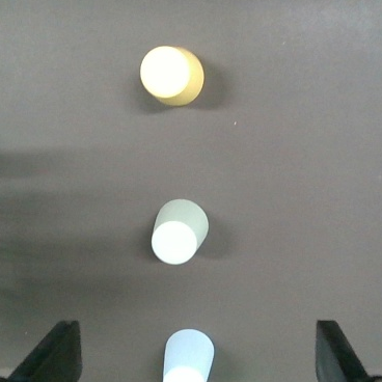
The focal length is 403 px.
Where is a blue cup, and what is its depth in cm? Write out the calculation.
Location: (188, 365)
Edges: (164, 362), (210, 371)
Span in the image = sqrt((210 - 164)^2 + (371 - 362)^2) = 47 px
True span ≈ 6.6 cm
Distance = focal length * true span / span in the image = 403 * 6.6 / 47 = 56.6 cm
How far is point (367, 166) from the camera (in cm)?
55.9
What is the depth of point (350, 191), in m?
0.567
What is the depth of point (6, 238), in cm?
59.3
